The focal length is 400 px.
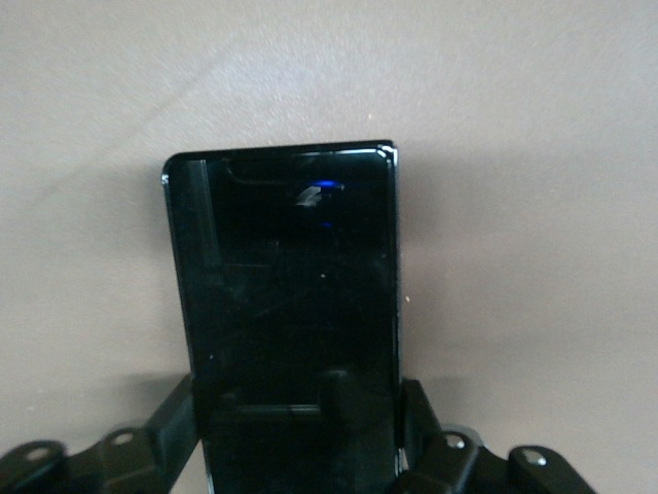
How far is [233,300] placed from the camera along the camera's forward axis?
0.398 feet

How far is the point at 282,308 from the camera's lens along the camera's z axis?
0.122 m

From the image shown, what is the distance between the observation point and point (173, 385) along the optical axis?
14.6 cm

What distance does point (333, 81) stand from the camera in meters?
0.123

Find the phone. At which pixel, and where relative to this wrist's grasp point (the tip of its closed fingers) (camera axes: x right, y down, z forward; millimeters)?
[293, 310], offset (-1, -41, -42)

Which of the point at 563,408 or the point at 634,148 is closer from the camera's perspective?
the point at 634,148

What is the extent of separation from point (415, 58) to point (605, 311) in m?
0.112

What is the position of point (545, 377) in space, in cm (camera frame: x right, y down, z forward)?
(8.1, 4.9, 14.9)

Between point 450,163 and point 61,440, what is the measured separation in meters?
0.176

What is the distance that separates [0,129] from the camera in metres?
0.124

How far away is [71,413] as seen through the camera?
0.148 m

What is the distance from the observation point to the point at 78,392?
14.6 cm

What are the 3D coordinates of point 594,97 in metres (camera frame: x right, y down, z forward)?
(0.084, -0.049, 0.126)

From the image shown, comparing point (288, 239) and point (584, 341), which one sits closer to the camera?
point (288, 239)

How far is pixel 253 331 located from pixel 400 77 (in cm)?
9.1

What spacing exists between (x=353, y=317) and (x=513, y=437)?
90 millimetres

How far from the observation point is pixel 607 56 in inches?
4.87
